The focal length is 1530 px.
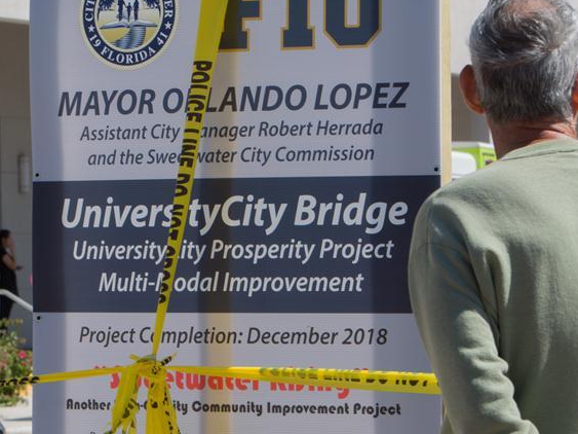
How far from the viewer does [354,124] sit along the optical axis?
188 inches

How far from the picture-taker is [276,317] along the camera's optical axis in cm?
481

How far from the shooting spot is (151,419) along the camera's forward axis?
482cm

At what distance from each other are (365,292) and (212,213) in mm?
549

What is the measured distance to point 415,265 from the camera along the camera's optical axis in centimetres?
285

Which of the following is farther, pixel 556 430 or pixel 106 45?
pixel 106 45

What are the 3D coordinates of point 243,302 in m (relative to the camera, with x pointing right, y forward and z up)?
(-0.14, 4.84, -0.27)

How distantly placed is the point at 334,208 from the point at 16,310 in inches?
865

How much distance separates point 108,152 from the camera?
16.3ft

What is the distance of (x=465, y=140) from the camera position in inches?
1316

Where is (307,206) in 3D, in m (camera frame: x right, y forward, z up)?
(0.06, 4.81, 0.03)

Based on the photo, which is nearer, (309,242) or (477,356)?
(477,356)

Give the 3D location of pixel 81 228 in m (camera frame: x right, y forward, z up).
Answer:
(-0.67, 4.98, -0.04)

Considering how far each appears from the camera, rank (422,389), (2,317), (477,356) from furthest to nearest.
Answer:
(2,317) > (422,389) > (477,356)

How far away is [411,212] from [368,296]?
0.96 feet

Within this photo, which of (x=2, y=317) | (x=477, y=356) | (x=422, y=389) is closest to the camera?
(x=477, y=356)

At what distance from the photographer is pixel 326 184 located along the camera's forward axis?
15.7 feet

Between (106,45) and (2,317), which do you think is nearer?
(106,45)

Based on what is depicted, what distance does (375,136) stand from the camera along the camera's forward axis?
15.6 ft

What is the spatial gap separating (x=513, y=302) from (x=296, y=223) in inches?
82.0

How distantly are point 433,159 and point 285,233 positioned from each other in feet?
1.71

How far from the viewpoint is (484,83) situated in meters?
2.99

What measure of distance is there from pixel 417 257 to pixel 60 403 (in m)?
2.40
